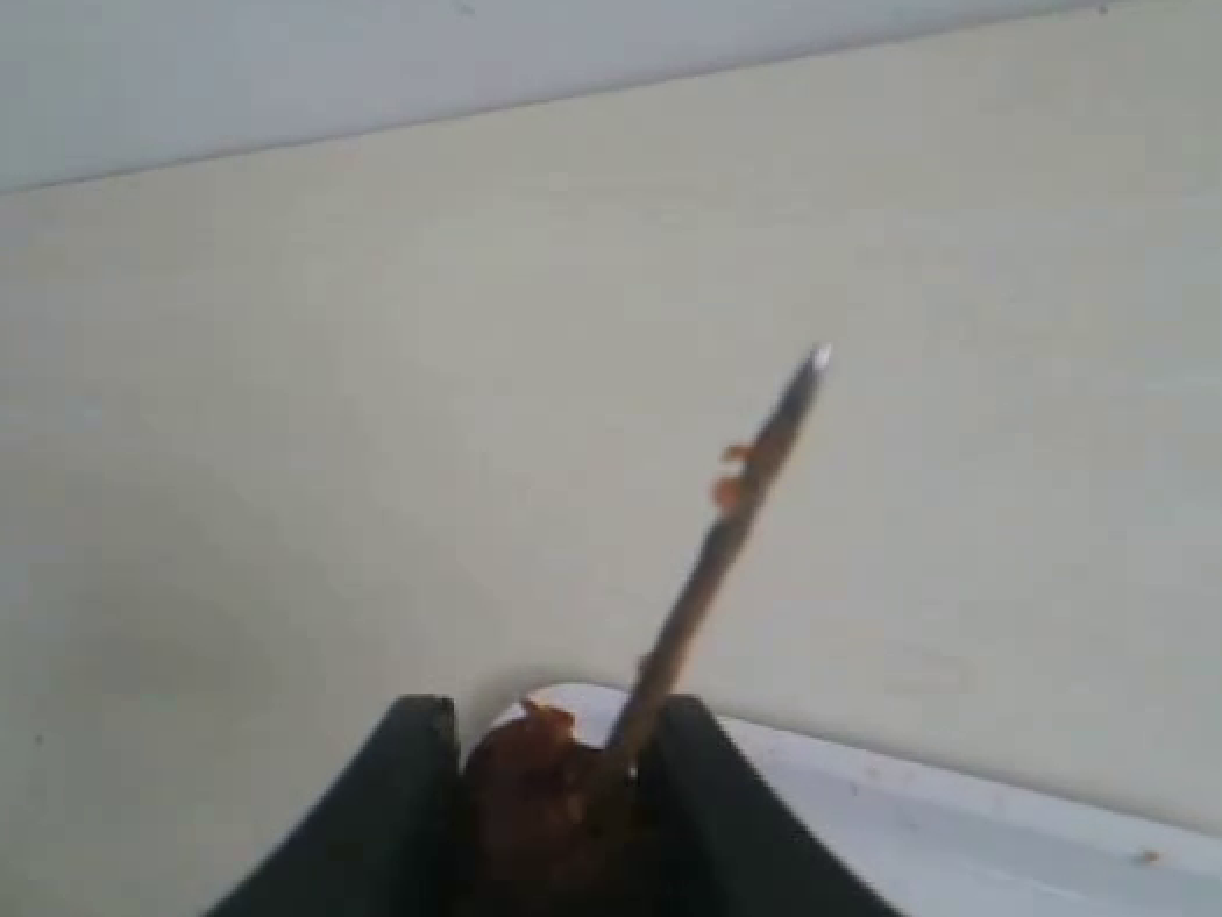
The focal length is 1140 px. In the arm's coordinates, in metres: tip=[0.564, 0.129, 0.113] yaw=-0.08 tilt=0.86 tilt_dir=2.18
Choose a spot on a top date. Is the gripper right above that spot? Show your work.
Top date: pixel (536, 866)
Going straight down, the gripper lands at: (560, 784)
Gap right in the picture ≈ 0.009 m (measured parallel to the ground, though from here the point appears left of the landing spot)
Gap up in the picture ≈ -0.006 m
Picture right, in the arm's axes = (cos(yaw), sin(yaw)) = (cos(-0.08), sin(-0.08)) = (0.997, -0.080)
Picture up, in the arm's axes = (-sin(yaw), cos(yaw)) = (0.080, 0.997)
Move = gap right × picture right + gap up × picture up = 0.009 × (0.997, -0.080) + (-0.006) × (0.080, 0.997) = (0.008, -0.007) m
New position = tip + move = (0.564, 0.129) + (0.008, -0.007) = (0.572, 0.122) m
Length of the move = √(0.008² + (-0.007)²) = 0.011 m
Lined up (within 0.02 m)? 0.011 < 0.02, so yes
